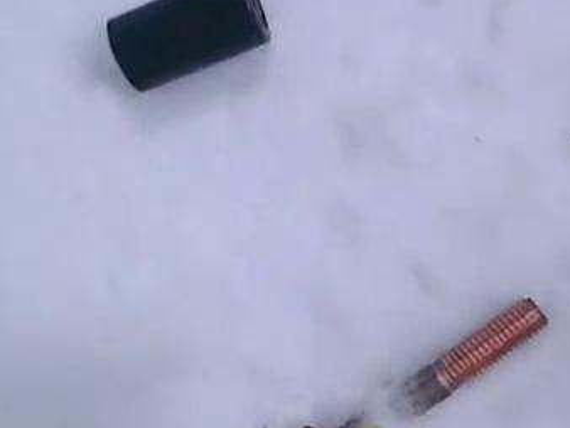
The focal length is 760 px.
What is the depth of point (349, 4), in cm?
17.0
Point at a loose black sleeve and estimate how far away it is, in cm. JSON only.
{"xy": [186, 26], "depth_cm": 16.0}
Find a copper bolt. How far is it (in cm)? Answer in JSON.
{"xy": [473, 356], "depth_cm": 17.9}
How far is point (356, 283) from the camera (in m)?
0.19
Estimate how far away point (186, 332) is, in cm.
19.5
